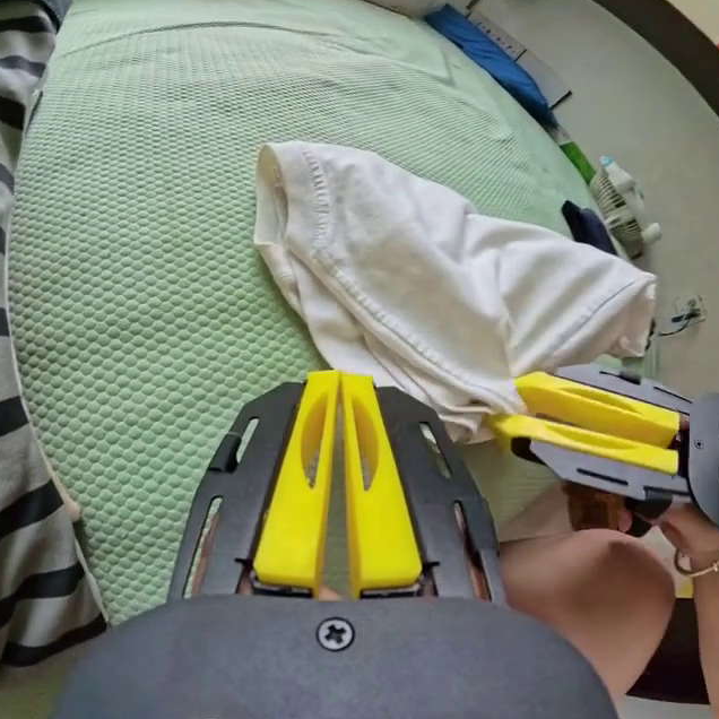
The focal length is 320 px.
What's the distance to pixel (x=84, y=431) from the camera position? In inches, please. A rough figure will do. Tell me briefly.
Pixel (x=84, y=431) sits 5 in from the camera.
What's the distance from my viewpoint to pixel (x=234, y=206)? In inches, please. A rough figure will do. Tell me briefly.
Relative to the camera, pixel (x=234, y=206) sits at a depth of 9 in.
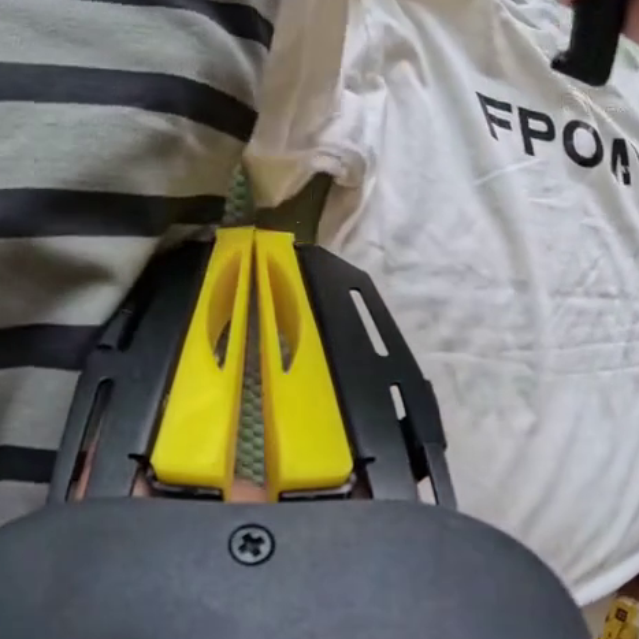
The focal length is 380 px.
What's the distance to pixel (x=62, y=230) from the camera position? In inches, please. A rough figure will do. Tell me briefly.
Pixel (x=62, y=230) sits 3 in from the camera.
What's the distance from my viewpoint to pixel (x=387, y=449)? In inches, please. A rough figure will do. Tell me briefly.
Relative to the camera, pixel (x=387, y=449) sits at a depth of 3 in.
